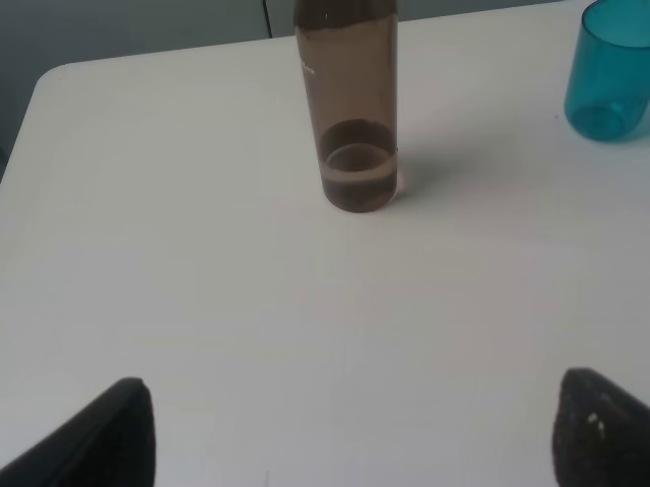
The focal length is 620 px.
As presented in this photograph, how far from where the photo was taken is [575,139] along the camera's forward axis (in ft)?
1.674

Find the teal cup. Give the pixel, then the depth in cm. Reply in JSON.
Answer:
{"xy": [612, 68], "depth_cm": 44.8}

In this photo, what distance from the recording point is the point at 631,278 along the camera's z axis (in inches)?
16.56

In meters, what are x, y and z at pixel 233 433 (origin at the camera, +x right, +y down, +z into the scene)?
(-0.054, 0.116, 0.373)

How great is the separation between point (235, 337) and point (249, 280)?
47 millimetres

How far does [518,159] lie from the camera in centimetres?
50.1

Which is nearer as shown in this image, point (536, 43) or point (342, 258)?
point (342, 258)

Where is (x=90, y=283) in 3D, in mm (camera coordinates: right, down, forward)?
(-170, 31, 454)

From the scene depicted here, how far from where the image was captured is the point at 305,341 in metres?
0.409

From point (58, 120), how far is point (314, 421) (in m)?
0.388

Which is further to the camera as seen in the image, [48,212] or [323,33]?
[48,212]

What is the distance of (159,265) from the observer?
460 millimetres

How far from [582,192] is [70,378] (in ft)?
1.276

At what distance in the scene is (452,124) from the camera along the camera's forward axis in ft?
1.754

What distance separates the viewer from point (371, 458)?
1.171 feet

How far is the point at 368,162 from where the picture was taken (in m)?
0.442

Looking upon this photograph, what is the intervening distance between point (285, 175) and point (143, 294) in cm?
15.1

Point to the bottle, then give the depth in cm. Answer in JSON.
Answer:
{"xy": [350, 113], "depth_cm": 40.8}
